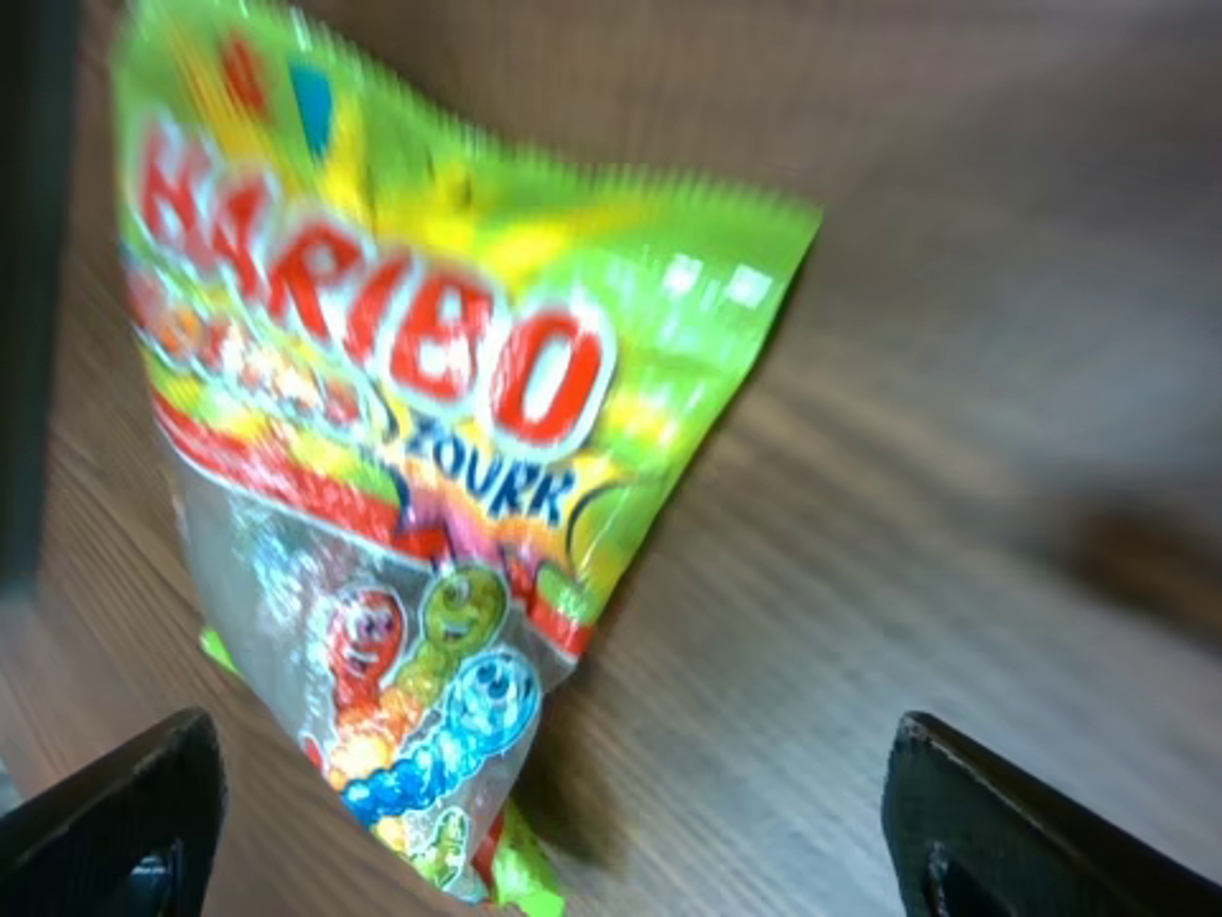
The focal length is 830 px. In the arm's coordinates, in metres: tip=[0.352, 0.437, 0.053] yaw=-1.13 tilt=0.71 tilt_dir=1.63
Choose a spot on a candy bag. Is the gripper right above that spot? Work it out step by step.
Candy bag: at (451, 319)
Going straight down, the gripper lands at: (768, 610)
Gap right in the image ≈ -0.049 m
Gap up in the image ≈ 0.049 m
Image right, in the arm's axes = (cos(yaw), sin(yaw)) = (cos(-1.13), sin(-1.13)) = (0.427, -0.904)
Image up, in the arm's axes = (-sin(yaw), cos(yaw)) = (0.904, 0.427)
Move = gap right * image right + gap up * image up = -0.049 * (0.427, -0.904) + 0.049 * (0.904, 0.427) = (0.023, 0.065) m
New position = tip + move = (0.352, 0.437) + (0.023, 0.065) = (0.375, 0.502) m
Length of the move = sqrt(0.023^2 + 0.065^2) = 0.069 m
Lined up (within 0.02 m)? 0.069 >= 0.02, so no
